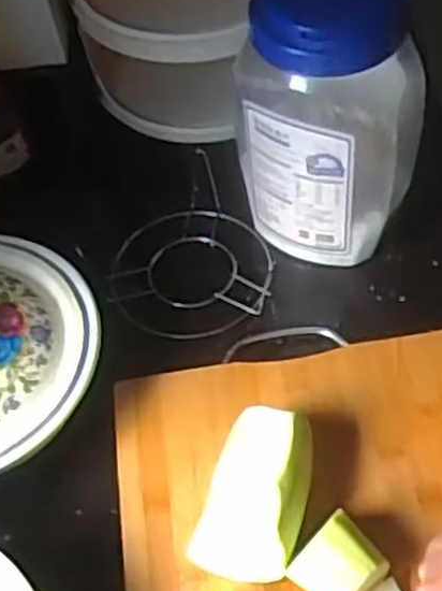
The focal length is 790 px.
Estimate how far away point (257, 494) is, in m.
0.519
